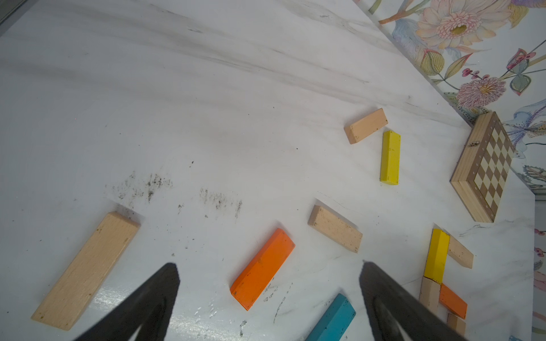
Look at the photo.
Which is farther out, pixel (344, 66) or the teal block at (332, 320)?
Pixel (344, 66).

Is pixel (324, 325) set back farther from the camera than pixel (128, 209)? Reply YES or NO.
YES.

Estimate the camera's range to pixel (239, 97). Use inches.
10.1 in.

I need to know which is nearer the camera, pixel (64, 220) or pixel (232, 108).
Pixel (64, 220).

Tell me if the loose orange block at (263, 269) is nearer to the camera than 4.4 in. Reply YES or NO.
NO.

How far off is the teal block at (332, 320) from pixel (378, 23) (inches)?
21.1 in.

